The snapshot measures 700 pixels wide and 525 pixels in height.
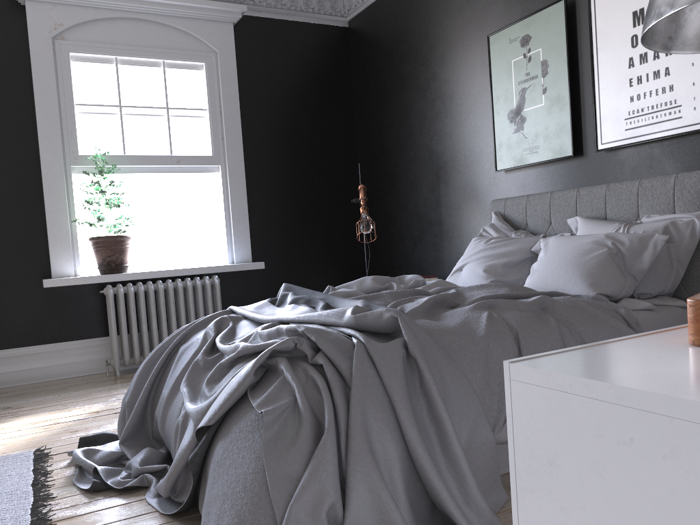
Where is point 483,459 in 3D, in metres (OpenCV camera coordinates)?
(0.50, 0.69, 2.27)

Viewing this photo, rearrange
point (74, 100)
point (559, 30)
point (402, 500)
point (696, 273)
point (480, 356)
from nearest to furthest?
point (402, 500), point (480, 356), point (696, 273), point (559, 30), point (74, 100)

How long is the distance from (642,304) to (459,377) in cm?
139

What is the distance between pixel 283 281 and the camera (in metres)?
6.50

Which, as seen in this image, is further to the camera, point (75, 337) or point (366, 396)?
point (75, 337)

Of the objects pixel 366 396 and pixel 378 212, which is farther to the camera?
pixel 378 212

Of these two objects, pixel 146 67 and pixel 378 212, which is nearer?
pixel 146 67

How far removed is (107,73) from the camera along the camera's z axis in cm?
557

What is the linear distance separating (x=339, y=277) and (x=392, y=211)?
1.01 m

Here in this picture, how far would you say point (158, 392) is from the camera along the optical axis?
3.19 m

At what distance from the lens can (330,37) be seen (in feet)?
22.1

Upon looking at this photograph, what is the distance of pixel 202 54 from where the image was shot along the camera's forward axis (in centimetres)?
595

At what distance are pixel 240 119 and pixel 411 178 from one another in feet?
5.96

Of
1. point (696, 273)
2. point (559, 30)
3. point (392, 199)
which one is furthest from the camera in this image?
point (392, 199)

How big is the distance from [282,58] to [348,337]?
490 centimetres

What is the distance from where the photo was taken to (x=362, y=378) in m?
2.11

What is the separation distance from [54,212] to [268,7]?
3042 mm

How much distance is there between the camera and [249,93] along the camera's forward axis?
6294 mm

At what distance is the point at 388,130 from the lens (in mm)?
6277

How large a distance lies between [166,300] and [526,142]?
3.51 metres

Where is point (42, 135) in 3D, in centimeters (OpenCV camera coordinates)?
(-268, -121, 528)

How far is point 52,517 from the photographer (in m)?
2.49

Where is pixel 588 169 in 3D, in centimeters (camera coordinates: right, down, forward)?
(162, -72, 412)
